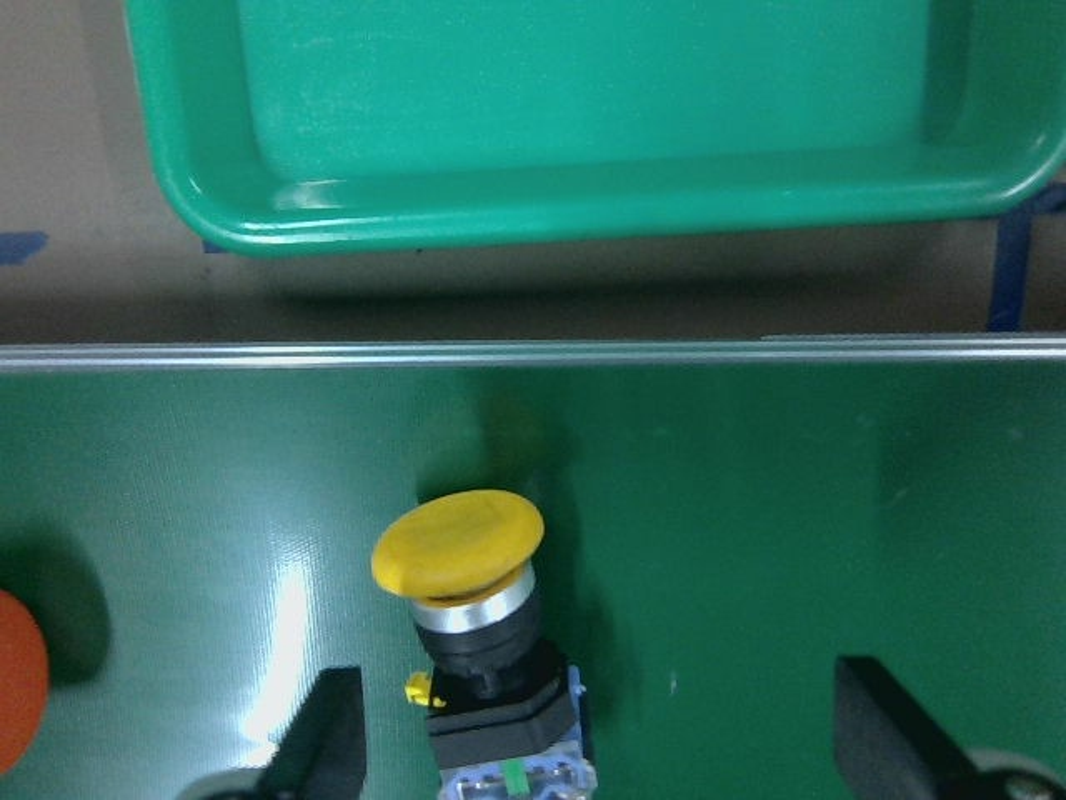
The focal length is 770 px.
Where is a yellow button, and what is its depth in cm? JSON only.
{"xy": [460, 542], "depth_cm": 17.0}
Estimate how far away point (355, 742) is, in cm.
13.9
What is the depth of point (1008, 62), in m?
0.209
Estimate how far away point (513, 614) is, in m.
0.171
